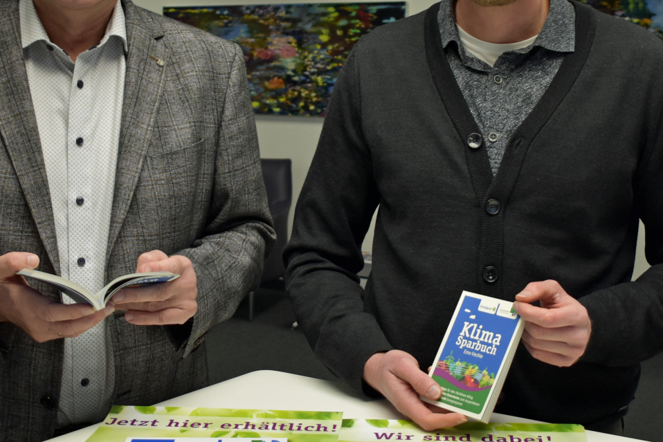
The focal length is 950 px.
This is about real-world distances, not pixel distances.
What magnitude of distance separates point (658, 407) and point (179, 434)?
169 inches

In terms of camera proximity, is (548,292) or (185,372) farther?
(185,372)

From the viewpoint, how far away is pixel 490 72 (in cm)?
174

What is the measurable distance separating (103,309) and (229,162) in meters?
0.45

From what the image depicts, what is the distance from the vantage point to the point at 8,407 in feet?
5.28

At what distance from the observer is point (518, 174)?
5.35ft

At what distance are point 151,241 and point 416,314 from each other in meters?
0.49

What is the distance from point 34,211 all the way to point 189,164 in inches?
11.0

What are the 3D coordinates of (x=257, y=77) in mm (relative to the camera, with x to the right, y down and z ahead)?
(-600, -1158, 7609)

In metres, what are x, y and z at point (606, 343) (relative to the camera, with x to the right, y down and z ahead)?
(0.44, 0.20, 1.52)

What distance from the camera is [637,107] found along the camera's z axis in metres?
1.65

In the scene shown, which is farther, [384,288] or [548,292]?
[384,288]

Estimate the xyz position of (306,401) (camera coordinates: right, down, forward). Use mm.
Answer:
(-43, 306, 1614)

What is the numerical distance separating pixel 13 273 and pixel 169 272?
218mm

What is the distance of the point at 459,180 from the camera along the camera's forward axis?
1.65 m

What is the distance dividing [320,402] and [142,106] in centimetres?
60

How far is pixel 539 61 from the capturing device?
5.69 feet

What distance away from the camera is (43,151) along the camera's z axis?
1.61 m

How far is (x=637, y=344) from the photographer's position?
1.56 meters

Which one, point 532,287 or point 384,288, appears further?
point 384,288

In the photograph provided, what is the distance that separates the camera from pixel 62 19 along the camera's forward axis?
1.65 metres
